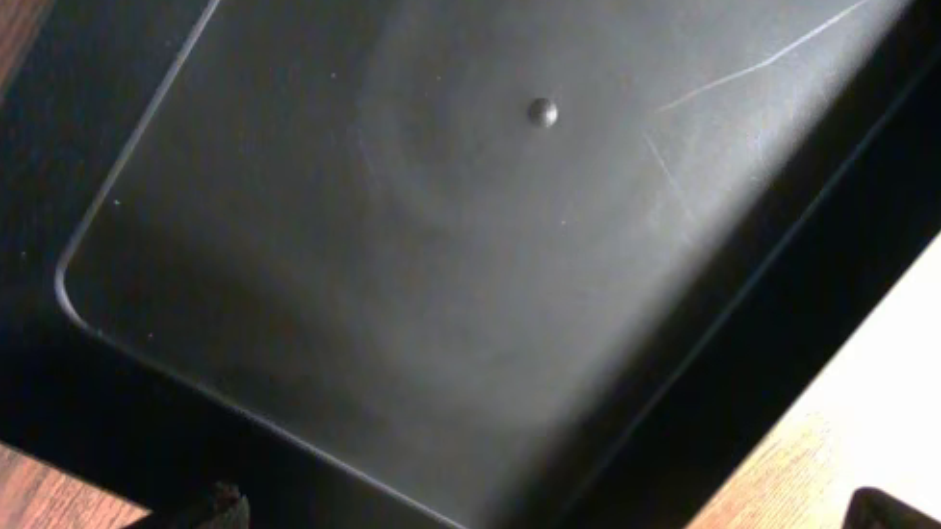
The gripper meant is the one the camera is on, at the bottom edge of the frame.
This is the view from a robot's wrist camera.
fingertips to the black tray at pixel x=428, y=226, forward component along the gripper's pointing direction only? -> Roughly 9.9 cm.
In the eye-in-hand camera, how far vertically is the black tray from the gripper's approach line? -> You need 1.3 cm up.
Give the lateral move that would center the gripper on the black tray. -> For the black tray: 3.3 cm left.
